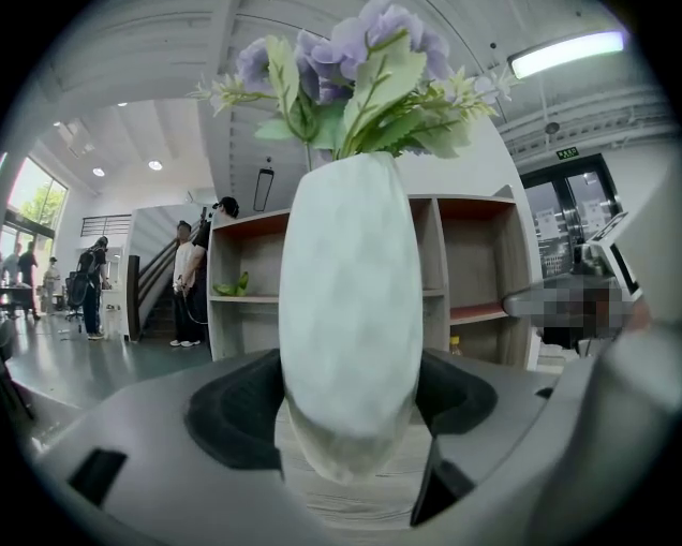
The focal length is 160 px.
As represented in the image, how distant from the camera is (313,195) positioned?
60 millimetres

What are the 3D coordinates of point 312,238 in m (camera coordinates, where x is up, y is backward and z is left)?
(0.013, -0.058, 0.010)

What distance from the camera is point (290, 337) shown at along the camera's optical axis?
0.061m

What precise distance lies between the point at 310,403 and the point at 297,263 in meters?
0.059

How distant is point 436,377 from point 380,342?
0.033m

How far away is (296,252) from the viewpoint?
0.203 feet

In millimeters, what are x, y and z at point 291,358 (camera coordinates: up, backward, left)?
(-36, -61, 21)

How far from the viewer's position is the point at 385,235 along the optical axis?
0.187 feet

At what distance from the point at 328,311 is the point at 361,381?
28mm

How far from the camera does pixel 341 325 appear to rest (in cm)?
5.4

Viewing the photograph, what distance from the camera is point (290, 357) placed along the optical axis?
2.42 inches

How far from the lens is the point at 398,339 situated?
55mm

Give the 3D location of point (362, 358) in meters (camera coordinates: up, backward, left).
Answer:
(-0.030, -0.052, -0.008)

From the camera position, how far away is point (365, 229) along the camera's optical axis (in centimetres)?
5.5

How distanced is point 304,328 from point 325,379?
21mm

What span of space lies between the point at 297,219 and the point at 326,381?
0.065 meters

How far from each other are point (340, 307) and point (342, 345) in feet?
0.045

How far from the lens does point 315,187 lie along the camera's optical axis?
6.0 centimetres
